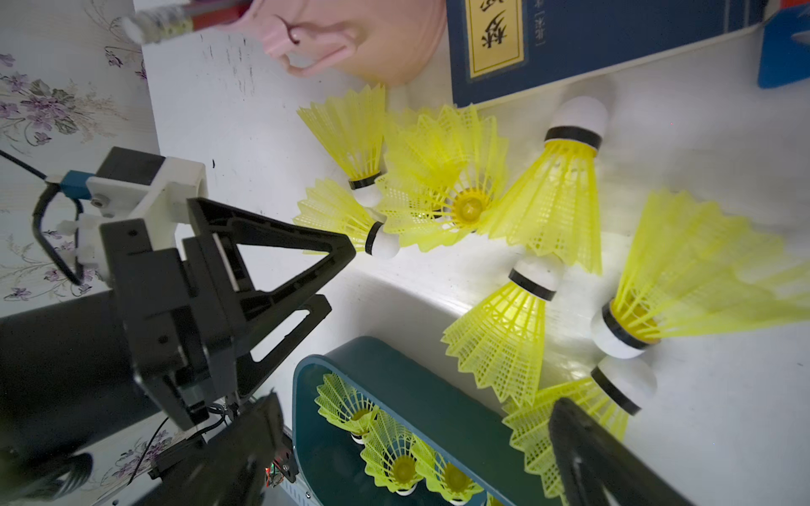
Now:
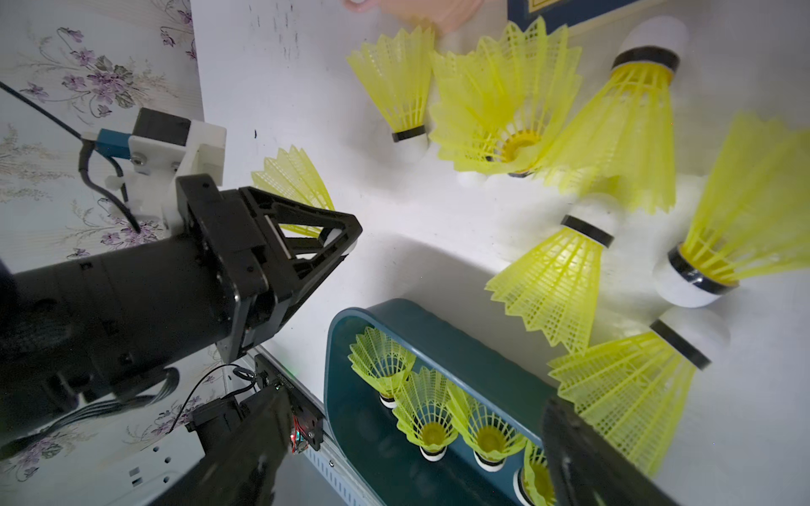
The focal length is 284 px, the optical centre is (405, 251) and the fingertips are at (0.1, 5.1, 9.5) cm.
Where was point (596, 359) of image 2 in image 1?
[544, 406]
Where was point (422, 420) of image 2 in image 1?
[393, 455]
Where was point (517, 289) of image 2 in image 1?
[469, 344]
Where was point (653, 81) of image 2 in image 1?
[579, 157]
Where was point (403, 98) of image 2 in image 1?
[357, 150]
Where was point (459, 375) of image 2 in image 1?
[418, 426]
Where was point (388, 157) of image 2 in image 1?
[347, 200]
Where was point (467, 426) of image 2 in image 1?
[434, 464]
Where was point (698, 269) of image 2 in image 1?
[625, 328]
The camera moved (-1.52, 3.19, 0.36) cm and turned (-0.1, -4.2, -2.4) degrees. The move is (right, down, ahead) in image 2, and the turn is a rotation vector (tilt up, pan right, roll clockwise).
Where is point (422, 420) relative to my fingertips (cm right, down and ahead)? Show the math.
In image 1: (393, 455)
Lens distortion: small, but non-square pixels can throw off triangulation
Depth: about 26.7 cm
Right of the camera: about 1.6 cm
Down from the camera: about 14.8 cm
From the fingertips = (right, down, depth) - fingertips = (1.6, 14.8, 26.7) - (0.1, 5.1, 9.5) = (1.5, 9.7, 17.2) cm
Between the fingers? no
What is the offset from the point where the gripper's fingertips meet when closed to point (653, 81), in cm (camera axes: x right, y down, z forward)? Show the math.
In image 1: (579, 157)
Lens distortion: small
With the camera's turn undone = (579, 157) rotated by (0.1, 4.2, 2.4) degrees = (613, 160)
Parallax in y = 160 - 81 = 79 px
Pixels from centre = 160 - 251 = -91 px
Depth = (focal length * move down - pixels from centre * move ahead) / parallax = (284 * 3.19 - (-91) * 0.36) / 79 = (905.96 - (-32.76)) / 79 = 938.72 / 79 = 11.9 cm
Right of the camera: about 10.4 cm
Down from the camera: about -6.7 cm
From the fingertips = (right, down, depth) - fingertips = (10.4, -6.7, 11.9) - (0.1, 5.1, 9.5) = (10.3, -11.8, 2.4) cm
Between the fingers? no
